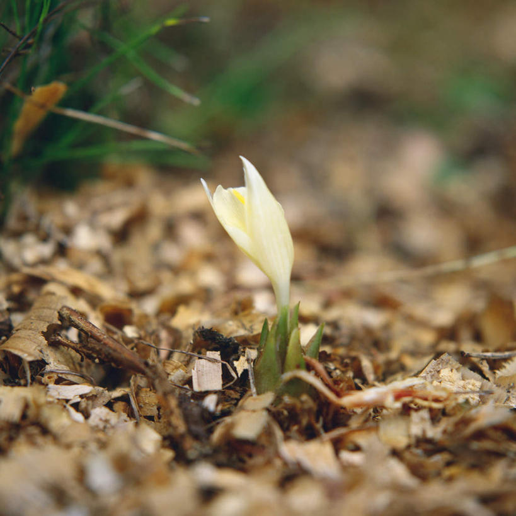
Estimate the physical length of the white flower from the picture. In m, please. Return JSON. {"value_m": 0.045}
How far should the jaws open to grab the green leaf seen at (268, 365) in m? Return JSON. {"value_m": 0.007}
What's the overall length of the green leaf seen at (268, 365) in m? Return JSON. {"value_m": 0.021}
how long is the dried leaf seen at (35, 112) actually, not in the image
In m, please. Return JSON. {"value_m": 0.033}
